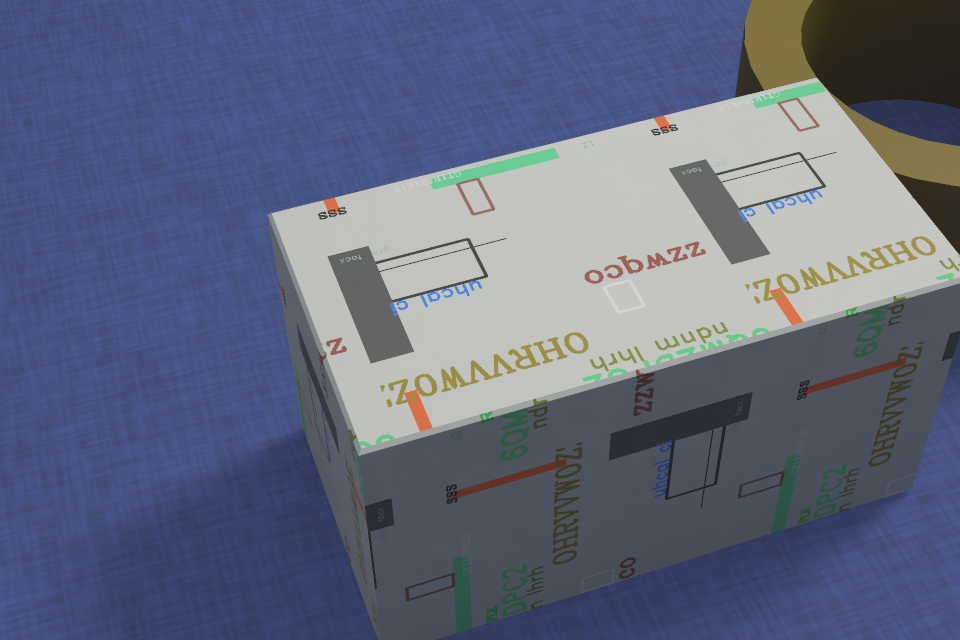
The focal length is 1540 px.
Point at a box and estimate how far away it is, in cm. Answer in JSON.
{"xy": [612, 353], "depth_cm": 28.3}
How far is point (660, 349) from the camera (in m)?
0.284
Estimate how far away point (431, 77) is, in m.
0.450
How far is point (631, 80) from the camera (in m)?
0.448
